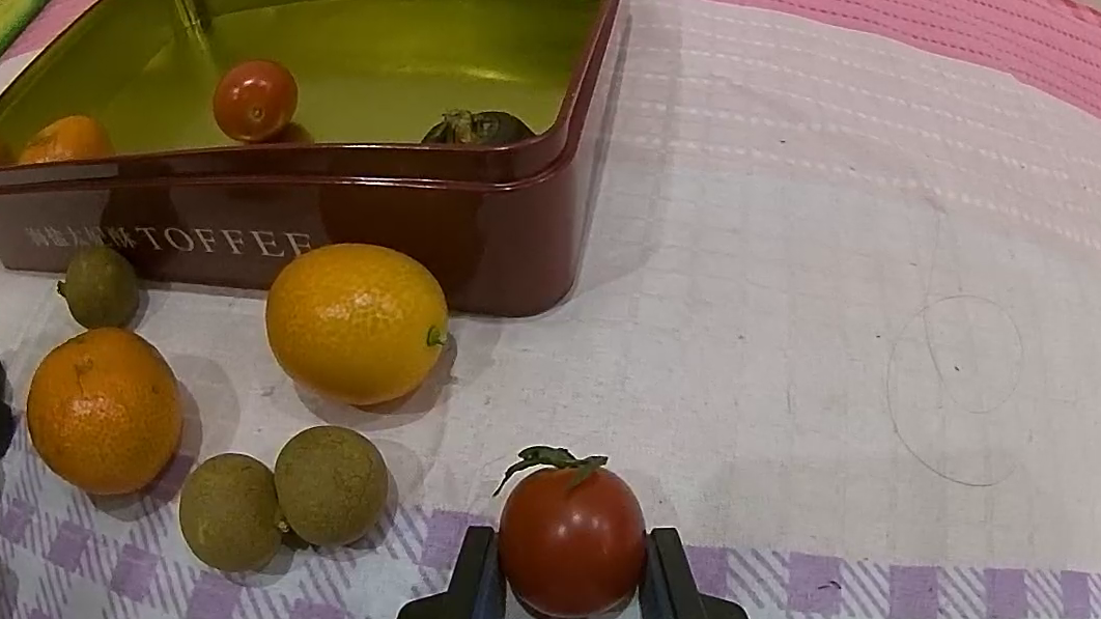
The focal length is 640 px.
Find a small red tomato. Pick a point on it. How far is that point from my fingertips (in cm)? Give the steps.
Where the fingertips would meet: pixel (571, 562), depth ~ 12.9 cm
Small red tomato: pixel (570, 541), depth ~ 10.6 cm
Forward = object depth - fingertip depth = 10.6 - 12.9 = -2.3 cm
Right of the fingertips ~ 0.0 cm
Down from the fingertips ~ -1.0 cm
Straight-line distance = sqrt(forward**2 + right**2 + down**2) = sqrt((-2.3)**2 + 0.0**2 + (-1.0)**2) = 2.5 cm
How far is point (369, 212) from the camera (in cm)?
13.1
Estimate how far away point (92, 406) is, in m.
0.11
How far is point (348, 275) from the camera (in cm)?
12.5
